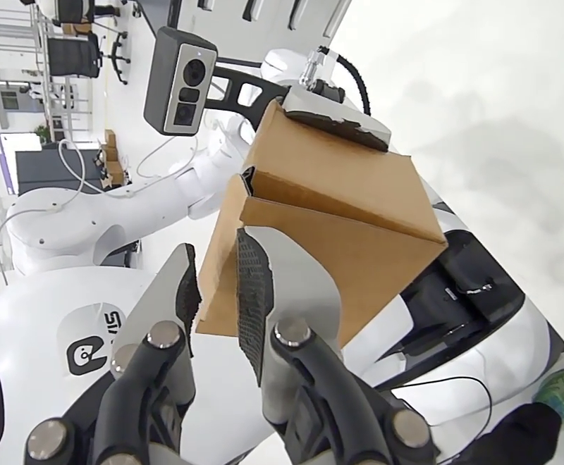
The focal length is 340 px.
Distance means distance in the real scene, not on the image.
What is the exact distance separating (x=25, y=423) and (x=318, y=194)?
0.290 metres

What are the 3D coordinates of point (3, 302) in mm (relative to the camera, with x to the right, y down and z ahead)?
(-288, 72, 318)

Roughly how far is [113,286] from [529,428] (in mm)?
1134

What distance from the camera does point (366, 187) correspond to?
16.9 centimetres

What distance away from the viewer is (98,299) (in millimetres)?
308

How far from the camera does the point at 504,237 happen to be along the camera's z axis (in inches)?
19.80

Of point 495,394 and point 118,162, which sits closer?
point 495,394

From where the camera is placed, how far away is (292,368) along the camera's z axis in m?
0.081

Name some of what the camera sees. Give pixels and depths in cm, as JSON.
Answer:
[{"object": "single cardboard panel", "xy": [220, 244], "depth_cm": 16.2}]

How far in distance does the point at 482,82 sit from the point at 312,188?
0.493 metres

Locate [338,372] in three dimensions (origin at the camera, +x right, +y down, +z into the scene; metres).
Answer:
(0.013, 0.033, 0.077)

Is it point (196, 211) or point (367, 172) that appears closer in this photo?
point (367, 172)

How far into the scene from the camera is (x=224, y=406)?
32.2 centimetres

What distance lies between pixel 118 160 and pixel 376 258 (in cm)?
473.9

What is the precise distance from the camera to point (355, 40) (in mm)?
679

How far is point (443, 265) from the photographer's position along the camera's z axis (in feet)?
3.518

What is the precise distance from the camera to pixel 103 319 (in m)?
0.292

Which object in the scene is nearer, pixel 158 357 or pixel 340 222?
pixel 158 357
